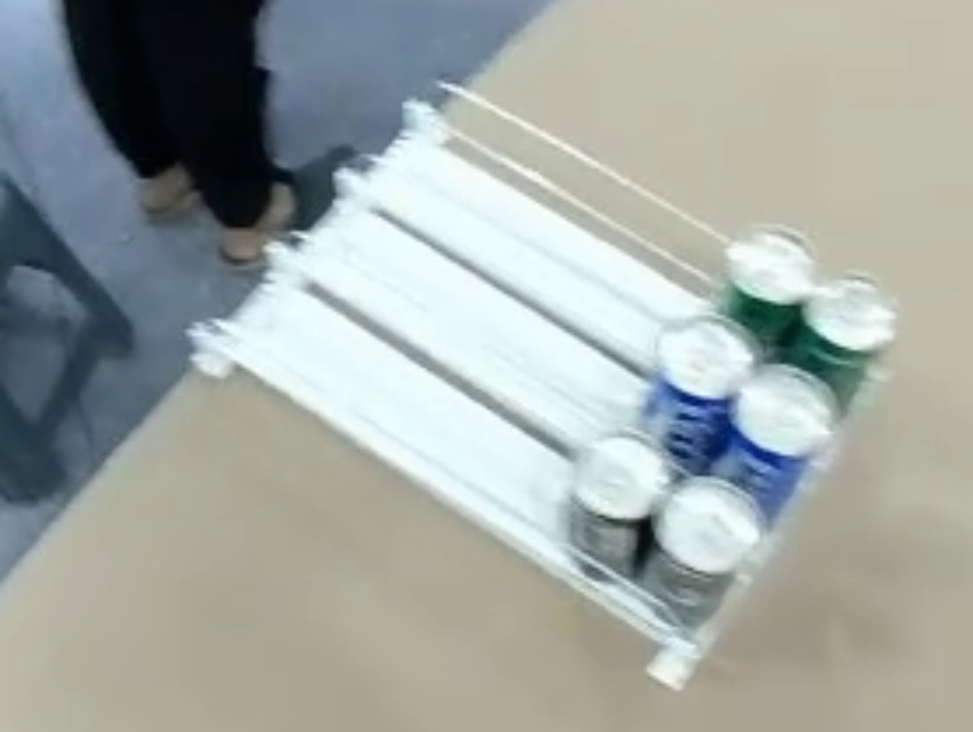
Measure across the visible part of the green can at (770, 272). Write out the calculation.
Physical size ≈ 6.4 cm
Edge pixels: (758, 340), (778, 229)
Apparent size = √((778 - 758)² + (340 - 229)²) = 113 px
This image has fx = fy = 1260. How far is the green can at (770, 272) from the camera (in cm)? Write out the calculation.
Distance from the camera = focal length · physical size / apparent size = 1260 · 6.4 / 113 = 71.4 cm
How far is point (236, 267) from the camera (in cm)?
191.5
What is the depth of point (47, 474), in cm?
171.9
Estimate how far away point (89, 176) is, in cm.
197.8
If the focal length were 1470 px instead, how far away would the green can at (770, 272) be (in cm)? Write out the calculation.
Distance from the camera = focal length · physical size / apparent size = 1470 · 6.4 / 113 = 83.3 cm
